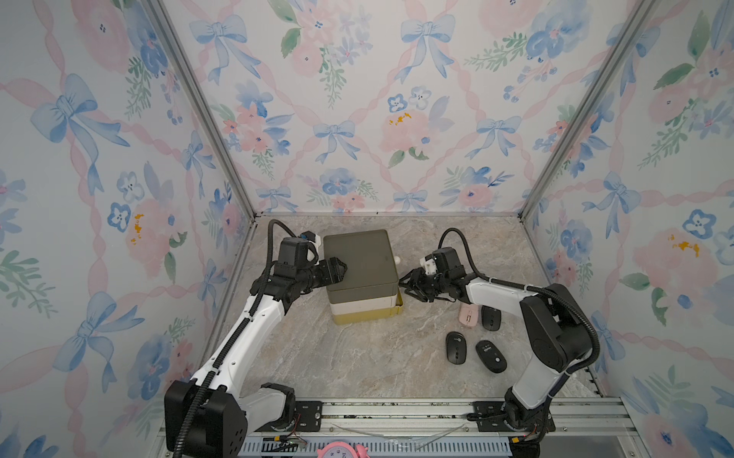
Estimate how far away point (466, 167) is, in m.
1.103
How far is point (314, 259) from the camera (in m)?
0.687
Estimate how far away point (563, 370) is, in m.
0.507
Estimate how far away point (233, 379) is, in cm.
42.2
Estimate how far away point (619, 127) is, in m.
0.802
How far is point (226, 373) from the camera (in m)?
0.425
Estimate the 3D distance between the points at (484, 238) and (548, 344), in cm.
71.9
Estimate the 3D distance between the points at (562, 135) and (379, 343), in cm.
93.6
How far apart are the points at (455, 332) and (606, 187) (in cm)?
62.1
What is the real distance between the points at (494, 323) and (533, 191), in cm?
60.1
